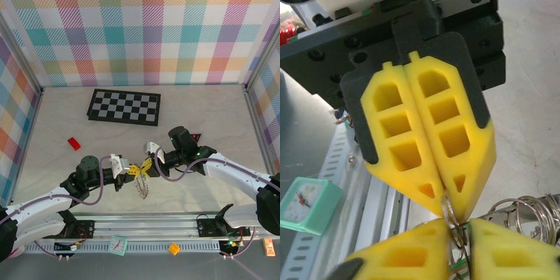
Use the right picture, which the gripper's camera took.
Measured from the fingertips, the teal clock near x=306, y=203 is 11 inches away.
